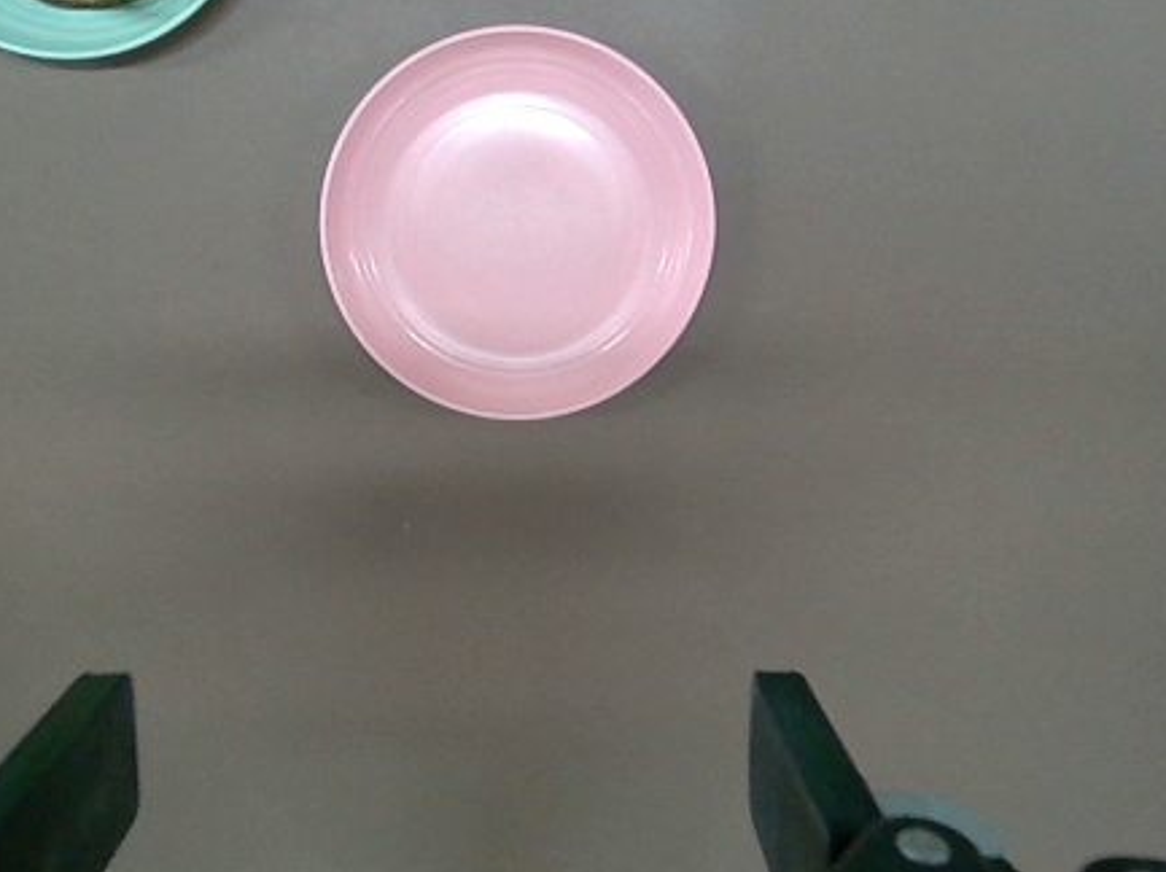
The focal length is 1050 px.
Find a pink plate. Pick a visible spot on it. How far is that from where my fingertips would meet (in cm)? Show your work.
Where the fingertips would meet: at (446, 696), depth: about 16.4 cm
Pink plate: at (518, 189), depth: about 53.4 cm
Forward = object depth - fingertip depth = 53.4 - 16.4 = 37.0 cm
Right of the fingertips: about 1.4 cm
Down from the fingertips: about -12.0 cm
Total distance = sqrt(forward^2 + right^2 + down^2) = sqrt(37.0^2 + 1.4^2 + (-12.0)^2) = 38.9 cm
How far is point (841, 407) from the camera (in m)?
0.557
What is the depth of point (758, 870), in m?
0.599
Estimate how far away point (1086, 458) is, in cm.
56.2
